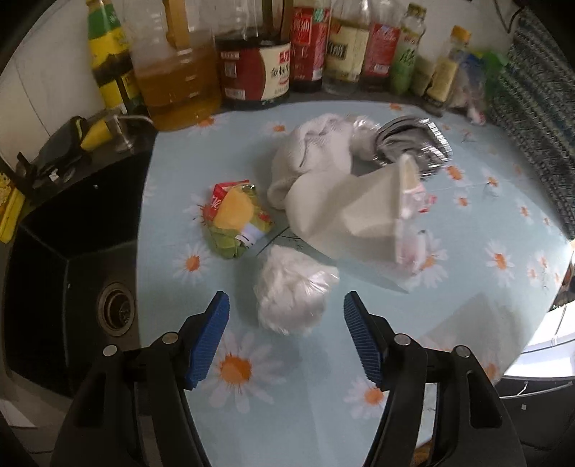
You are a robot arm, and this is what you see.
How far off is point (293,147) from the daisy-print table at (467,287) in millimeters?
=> 209 mm.
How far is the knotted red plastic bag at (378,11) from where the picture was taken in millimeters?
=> I can't find the knotted red plastic bag in this picture.
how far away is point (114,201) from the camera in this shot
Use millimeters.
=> 278 mm.
